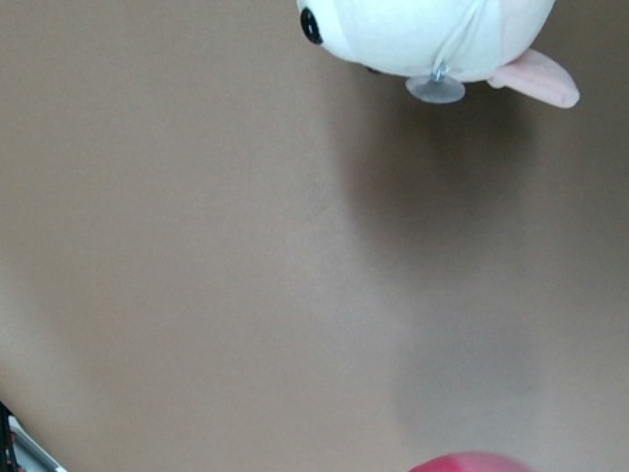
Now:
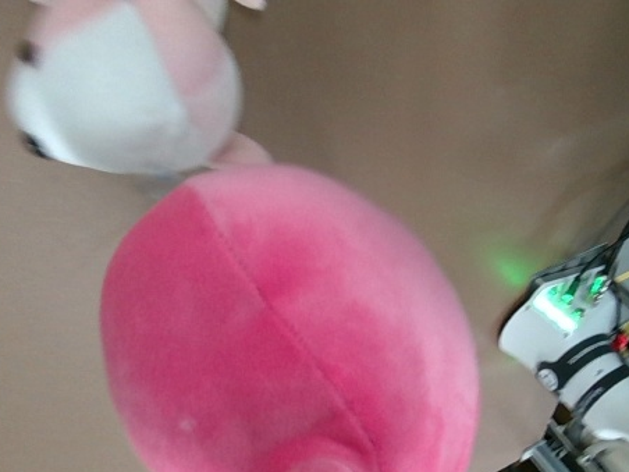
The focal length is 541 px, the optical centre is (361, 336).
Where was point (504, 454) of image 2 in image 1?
out of view
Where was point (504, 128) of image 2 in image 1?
out of view
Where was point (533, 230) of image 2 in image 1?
out of view
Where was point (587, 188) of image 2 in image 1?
out of view
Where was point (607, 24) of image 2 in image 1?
out of view
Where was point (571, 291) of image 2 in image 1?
out of view
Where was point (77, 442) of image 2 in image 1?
[274, 397]
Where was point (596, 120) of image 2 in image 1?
out of view
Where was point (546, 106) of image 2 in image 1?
out of view
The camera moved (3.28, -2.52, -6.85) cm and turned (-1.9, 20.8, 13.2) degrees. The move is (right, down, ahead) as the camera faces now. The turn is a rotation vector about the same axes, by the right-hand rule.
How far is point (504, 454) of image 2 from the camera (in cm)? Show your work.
Match in image 1: out of view, so can't triangulate
Depth by eye ≈ 138.4 cm
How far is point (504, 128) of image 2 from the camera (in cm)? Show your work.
Match in image 1: out of view, so can't triangulate
Depth by eye ≈ 60.3 cm
